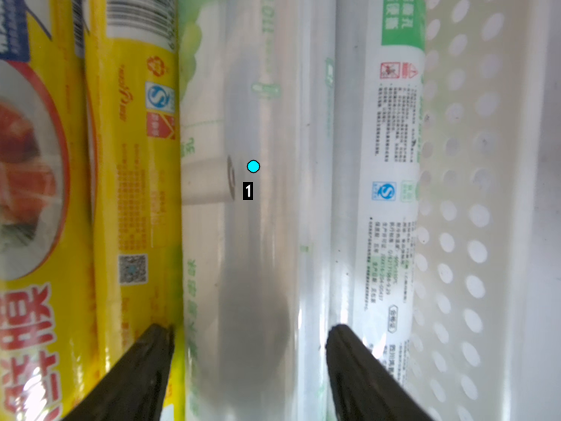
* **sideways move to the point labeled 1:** right 0.1 cm
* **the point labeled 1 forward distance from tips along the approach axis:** 1.9 cm
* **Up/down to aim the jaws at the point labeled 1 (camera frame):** up
